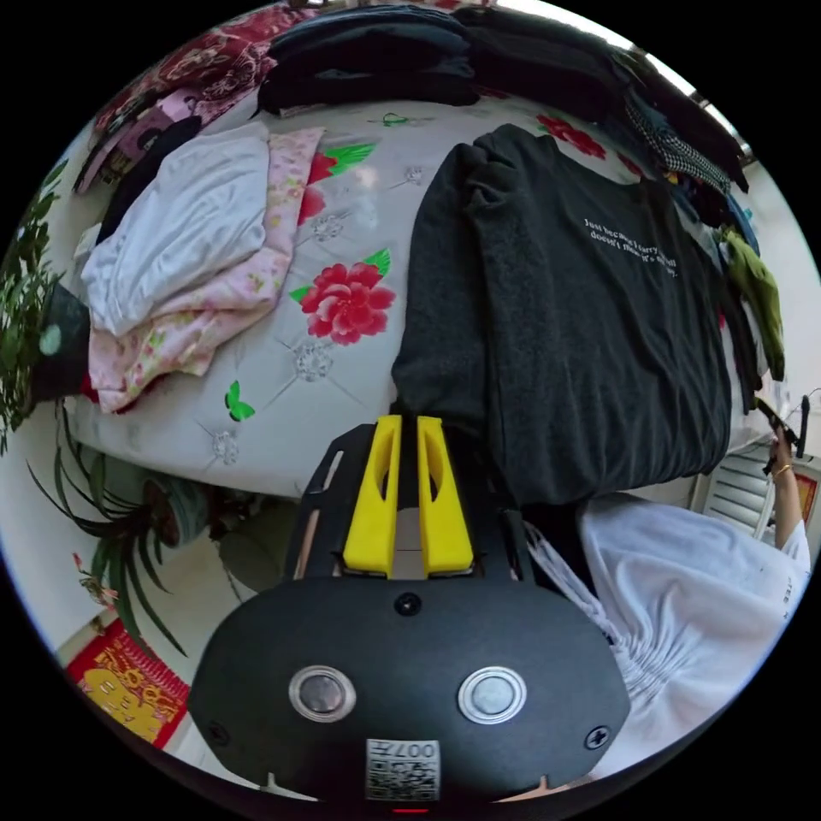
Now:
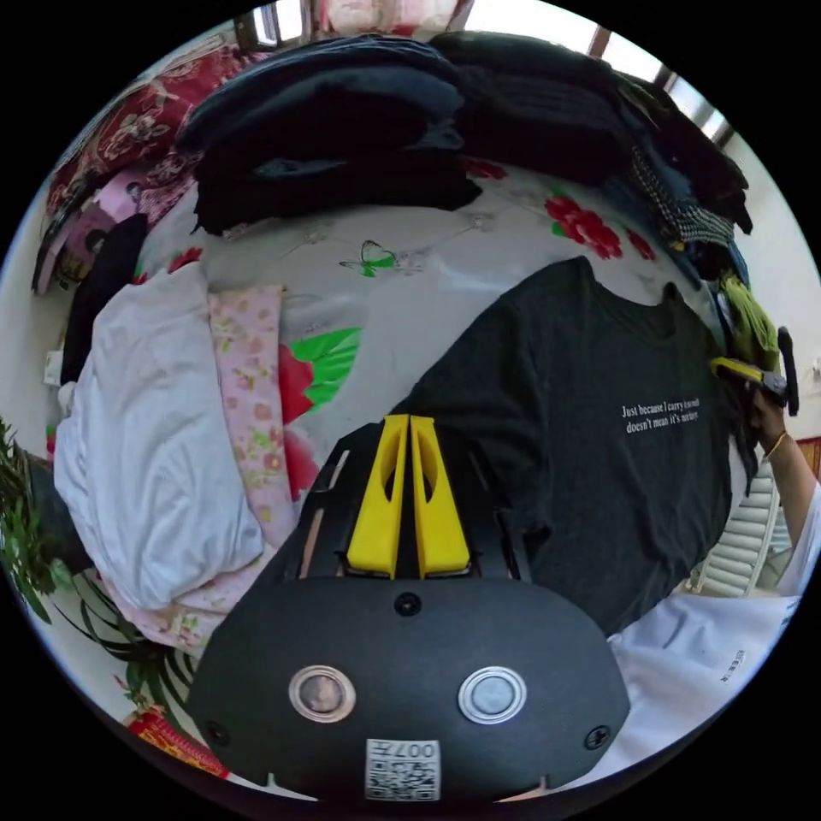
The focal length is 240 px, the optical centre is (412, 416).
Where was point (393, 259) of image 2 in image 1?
[406, 120]
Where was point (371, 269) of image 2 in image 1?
[389, 124]
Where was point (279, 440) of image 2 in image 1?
[302, 185]
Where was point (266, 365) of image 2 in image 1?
[306, 154]
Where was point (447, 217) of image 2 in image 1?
[452, 108]
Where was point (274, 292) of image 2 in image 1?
[318, 129]
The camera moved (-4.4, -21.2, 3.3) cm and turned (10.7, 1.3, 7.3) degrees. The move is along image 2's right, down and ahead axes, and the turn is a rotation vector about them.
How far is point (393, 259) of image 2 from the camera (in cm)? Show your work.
Same point in image 1: (406, 120)
Lens distortion: too large to triangulate
Estimated depth ≈ 21.3 cm
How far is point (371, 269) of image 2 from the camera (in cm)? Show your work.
Same point in image 1: (389, 124)
Lens distortion: too large to triangulate
Estimated depth ≈ 21.0 cm
